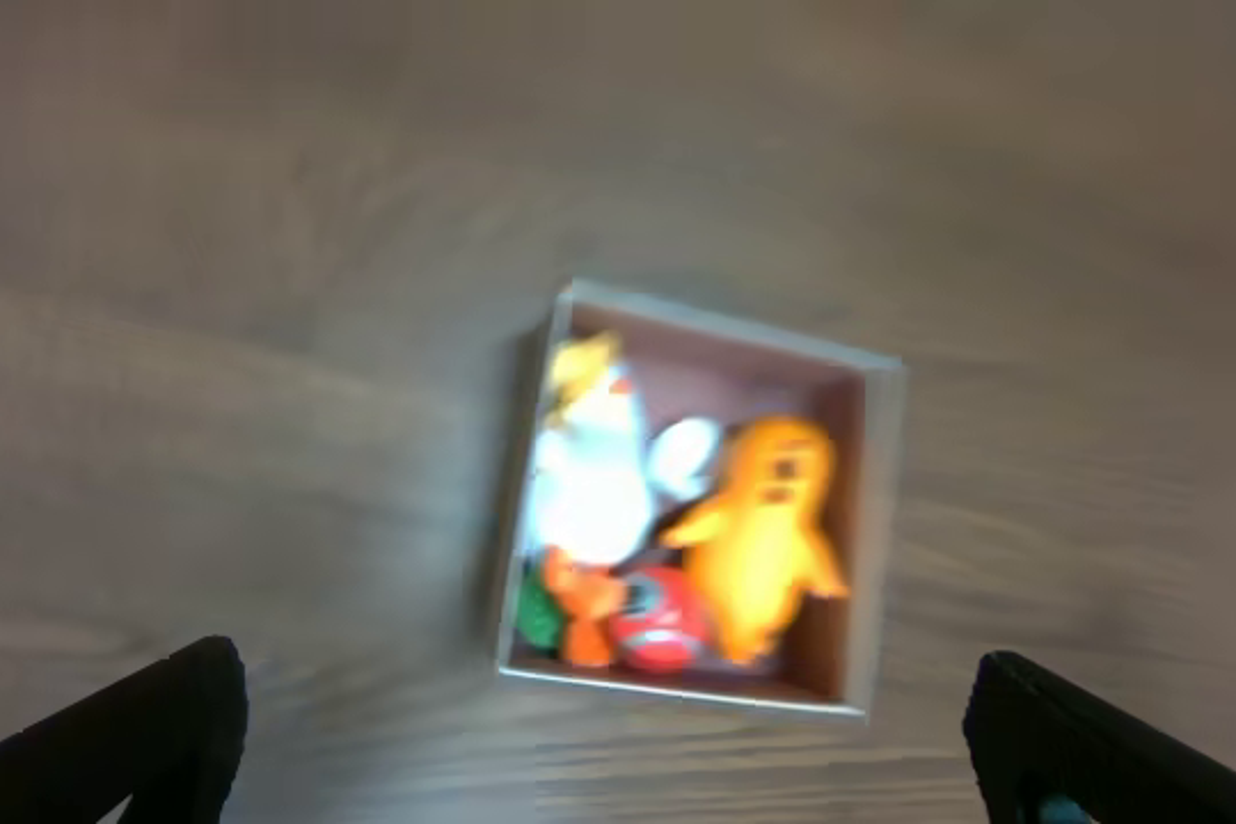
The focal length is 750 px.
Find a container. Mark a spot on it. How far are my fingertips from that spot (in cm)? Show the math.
Where the fingertips would meet: at (604, 677), depth ≈ 9.5 cm
Container: at (683, 683), depth ≈ 38.6 cm
Forward = object depth - fingertip depth = 38.6 - 9.5 = 29.1 cm
Right of the fingertips ≈ 3.8 cm
Down from the fingertips ≈ 10.6 cm
Straight-line distance = sqrt(forward^2 + right^2 + down^2) = sqrt(29.1^2 + 3.8^2 + 10.6^2) = 31.2 cm
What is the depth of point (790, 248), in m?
0.518
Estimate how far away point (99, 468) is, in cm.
38.7
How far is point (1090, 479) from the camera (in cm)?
56.1
